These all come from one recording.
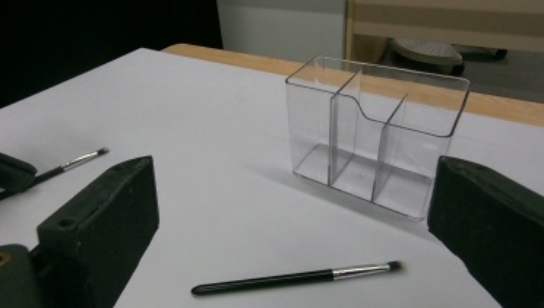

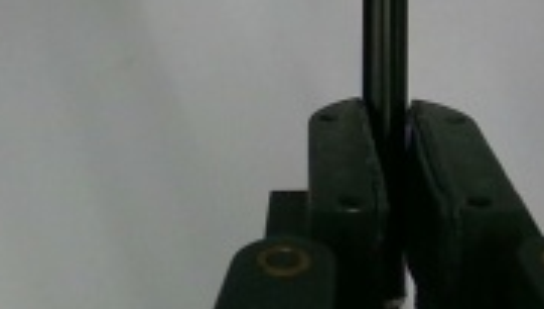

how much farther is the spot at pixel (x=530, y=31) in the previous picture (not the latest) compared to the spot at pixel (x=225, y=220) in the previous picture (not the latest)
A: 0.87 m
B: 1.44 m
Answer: A
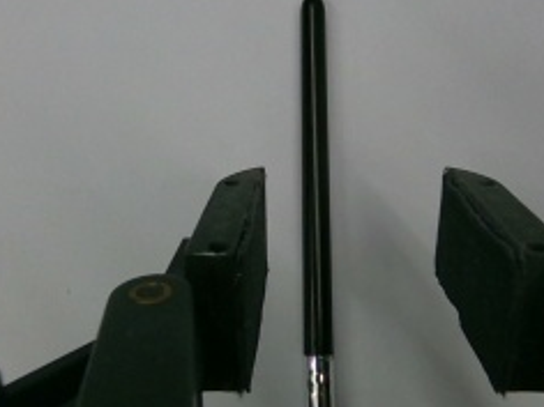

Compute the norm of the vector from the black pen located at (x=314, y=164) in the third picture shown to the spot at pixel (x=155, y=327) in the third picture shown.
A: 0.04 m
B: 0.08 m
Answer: B
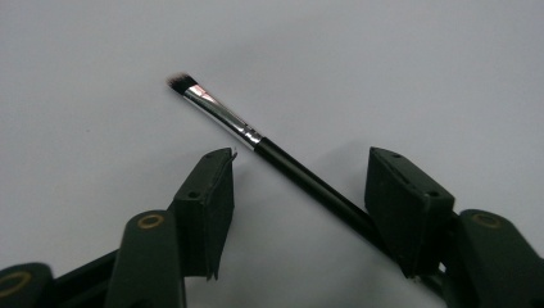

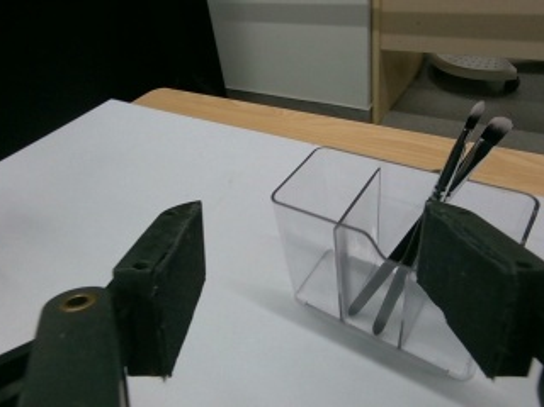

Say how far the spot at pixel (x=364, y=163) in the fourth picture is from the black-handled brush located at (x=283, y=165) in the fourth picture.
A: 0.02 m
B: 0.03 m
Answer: B
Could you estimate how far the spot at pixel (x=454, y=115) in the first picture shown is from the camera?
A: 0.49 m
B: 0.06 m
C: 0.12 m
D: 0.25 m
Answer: D
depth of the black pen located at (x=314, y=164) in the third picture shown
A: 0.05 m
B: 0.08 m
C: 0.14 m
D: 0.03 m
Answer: C
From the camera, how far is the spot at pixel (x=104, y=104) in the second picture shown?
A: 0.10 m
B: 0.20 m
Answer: B
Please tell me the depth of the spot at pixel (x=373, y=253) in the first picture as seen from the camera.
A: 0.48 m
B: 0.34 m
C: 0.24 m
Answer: C
